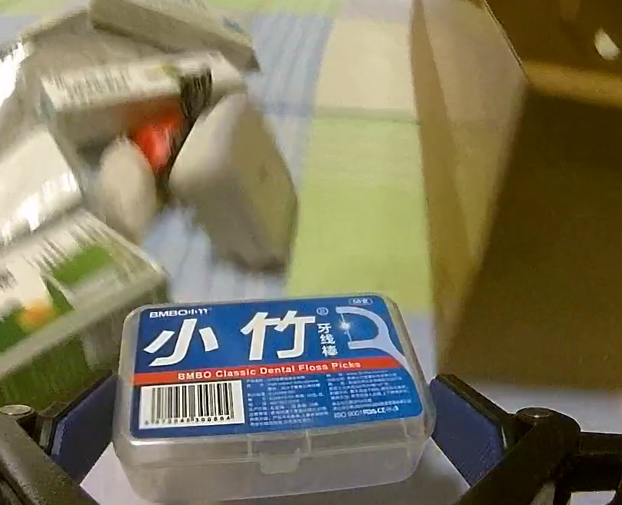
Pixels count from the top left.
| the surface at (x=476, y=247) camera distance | 17.2 cm. |
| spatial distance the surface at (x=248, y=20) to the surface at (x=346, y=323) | 41.3 cm. |
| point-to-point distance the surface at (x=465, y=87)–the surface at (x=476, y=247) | 6.6 cm. |
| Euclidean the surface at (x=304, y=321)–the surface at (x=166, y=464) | 4.5 cm. |
